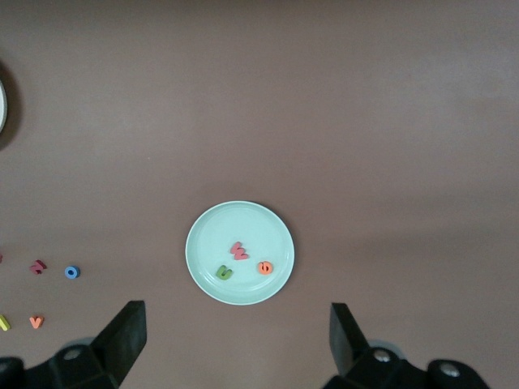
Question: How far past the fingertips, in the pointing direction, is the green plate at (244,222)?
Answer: 41.5 cm

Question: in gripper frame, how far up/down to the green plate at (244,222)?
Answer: down by 3.8 cm

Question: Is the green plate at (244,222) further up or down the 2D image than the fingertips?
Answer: up

